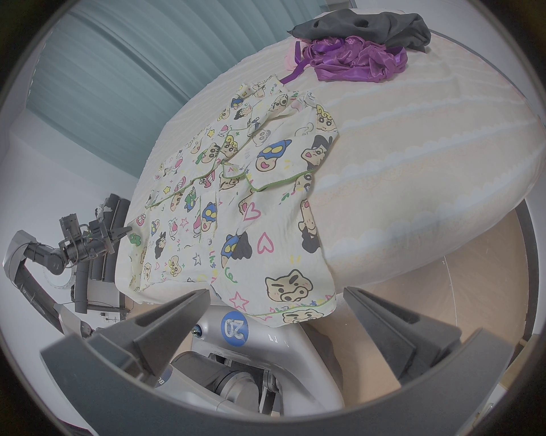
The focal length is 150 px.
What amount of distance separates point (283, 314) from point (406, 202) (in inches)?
7.28

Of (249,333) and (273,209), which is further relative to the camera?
(249,333)

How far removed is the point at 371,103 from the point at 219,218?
11.71 inches

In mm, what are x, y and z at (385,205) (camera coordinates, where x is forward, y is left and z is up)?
(126, -115, 14)

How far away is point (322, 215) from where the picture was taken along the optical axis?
15.2 centimetres

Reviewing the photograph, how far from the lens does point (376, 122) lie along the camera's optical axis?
0.15 metres

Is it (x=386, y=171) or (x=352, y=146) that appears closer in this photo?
(x=386, y=171)

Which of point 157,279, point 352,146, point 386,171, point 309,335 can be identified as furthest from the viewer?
point 309,335

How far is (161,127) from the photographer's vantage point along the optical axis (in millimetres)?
1293

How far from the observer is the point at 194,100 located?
0.81m

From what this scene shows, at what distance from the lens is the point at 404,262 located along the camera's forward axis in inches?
4.63

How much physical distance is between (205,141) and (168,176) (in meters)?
0.18

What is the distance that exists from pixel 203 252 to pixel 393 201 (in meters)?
0.25

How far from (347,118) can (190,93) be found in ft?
5.55

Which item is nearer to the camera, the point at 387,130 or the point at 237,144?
the point at 387,130

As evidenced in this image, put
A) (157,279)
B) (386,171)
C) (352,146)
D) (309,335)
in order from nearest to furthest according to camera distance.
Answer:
(386,171) < (352,146) < (157,279) < (309,335)

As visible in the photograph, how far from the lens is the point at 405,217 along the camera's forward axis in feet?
0.38

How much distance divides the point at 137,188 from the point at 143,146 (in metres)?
1.34

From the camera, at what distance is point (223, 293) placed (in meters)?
0.17

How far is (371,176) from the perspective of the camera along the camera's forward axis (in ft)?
0.46

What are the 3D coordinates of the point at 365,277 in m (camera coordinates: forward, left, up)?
(0.134, -0.099, -0.063)

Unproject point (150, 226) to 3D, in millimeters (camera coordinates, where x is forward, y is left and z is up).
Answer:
(353, 352, -23)

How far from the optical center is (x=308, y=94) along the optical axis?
201mm
